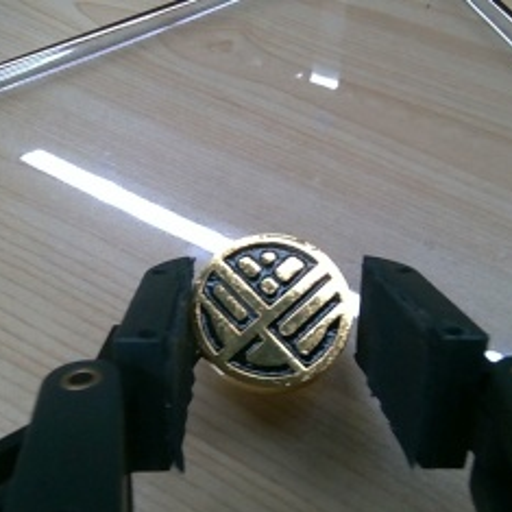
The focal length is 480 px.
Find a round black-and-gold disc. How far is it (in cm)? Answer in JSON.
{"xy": [271, 308], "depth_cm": 8.9}
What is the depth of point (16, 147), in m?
0.153
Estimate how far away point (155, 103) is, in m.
0.158
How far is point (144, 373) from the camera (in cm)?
7.0
